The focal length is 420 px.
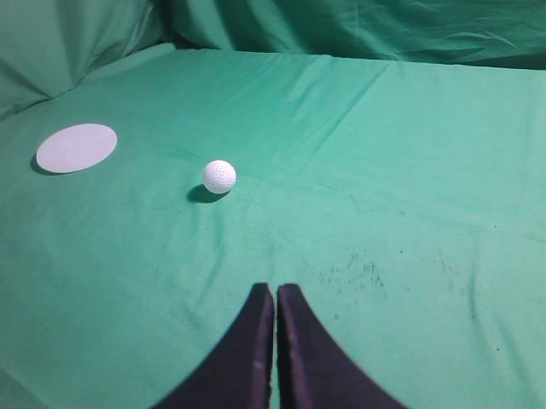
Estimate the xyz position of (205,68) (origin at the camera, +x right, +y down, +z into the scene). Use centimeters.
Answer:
(-14.5, -25.2, 87.1)

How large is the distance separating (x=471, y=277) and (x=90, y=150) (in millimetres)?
559

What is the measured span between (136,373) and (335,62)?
2.029 ft

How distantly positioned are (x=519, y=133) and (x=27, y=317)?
1.913 ft

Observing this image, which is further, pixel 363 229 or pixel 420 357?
pixel 363 229

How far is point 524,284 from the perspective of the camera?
13.84 inches

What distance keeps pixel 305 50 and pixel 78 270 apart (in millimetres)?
616

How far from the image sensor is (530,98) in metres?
0.570

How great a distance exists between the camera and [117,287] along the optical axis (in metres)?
0.427

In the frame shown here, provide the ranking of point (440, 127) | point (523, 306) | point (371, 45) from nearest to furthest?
point (523, 306), point (440, 127), point (371, 45)

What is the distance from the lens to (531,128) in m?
0.517

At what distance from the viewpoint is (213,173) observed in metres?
0.493

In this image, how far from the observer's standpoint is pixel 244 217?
47.7 centimetres

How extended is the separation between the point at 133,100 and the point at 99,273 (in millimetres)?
448

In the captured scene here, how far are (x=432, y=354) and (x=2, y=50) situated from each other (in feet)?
2.767

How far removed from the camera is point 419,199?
0.452 meters

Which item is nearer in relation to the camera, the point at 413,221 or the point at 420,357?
the point at 420,357

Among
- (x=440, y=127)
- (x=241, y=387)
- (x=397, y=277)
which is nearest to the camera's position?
(x=241, y=387)

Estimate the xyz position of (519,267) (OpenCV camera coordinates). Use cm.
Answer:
(21.2, 6.7, 36.6)

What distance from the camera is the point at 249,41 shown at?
920 millimetres

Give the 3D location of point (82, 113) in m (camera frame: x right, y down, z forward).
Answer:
(-0.361, -0.143, 0.790)

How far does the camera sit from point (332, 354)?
0.261 ft

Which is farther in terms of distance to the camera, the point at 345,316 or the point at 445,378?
the point at 345,316
